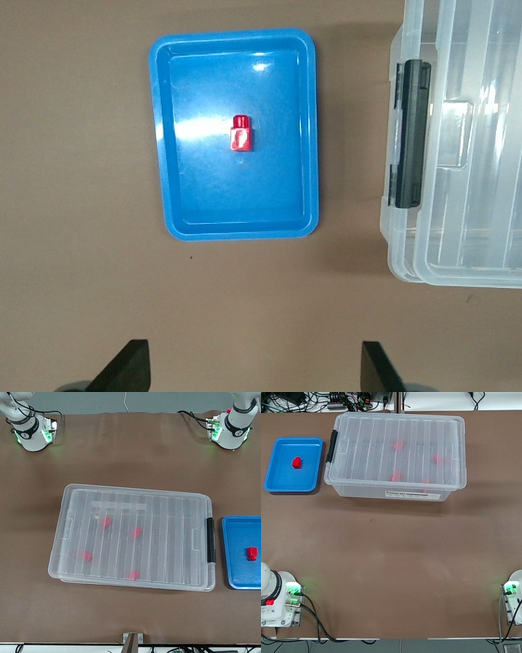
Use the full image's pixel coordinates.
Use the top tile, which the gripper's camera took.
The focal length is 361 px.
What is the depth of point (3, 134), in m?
0.622
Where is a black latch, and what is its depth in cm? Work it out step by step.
Location: (413, 134)
Edge pixels: (403, 208), (416, 59)
Span in the image = sqrt((416 - 403)**2 + (208 - 59)**2) = 150 px
Physical span ~ 17.8 cm
Depth = focal length * physical span / span in the image = 361 * 17.8 / 150 = 42.8 cm
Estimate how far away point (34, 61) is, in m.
0.595
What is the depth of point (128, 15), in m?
0.578
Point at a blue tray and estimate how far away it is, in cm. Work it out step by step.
Location: (234, 228)
Edge pixels: (231, 32), (243, 238)
Span in the image = sqrt((243 - 231)**2 + (238 - 32)**2) = 206 px
Physical span ~ 33.1 cm
Depth = focal length * physical span / span in the image = 361 * 33.1 / 206 = 58.0 cm
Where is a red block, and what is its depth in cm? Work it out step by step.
Location: (240, 134)
Edge pixels: (241, 115), (241, 150)
Span in the image = 150 - 115 = 35 px
Physical span ~ 5.8 cm
Depth = focal length * physical span / span in the image = 361 * 5.8 / 35 = 59.8 cm
